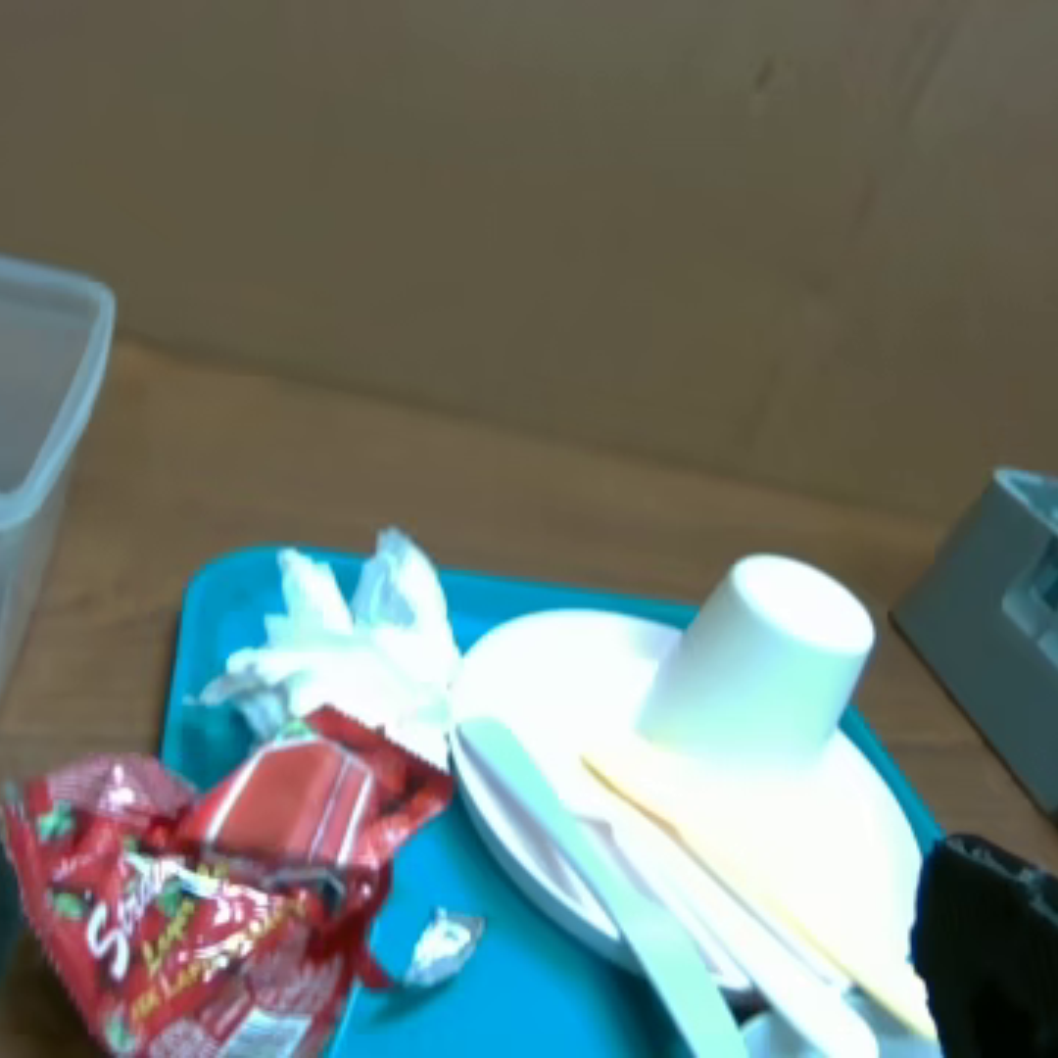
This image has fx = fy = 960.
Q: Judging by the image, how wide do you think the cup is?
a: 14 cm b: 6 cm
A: b
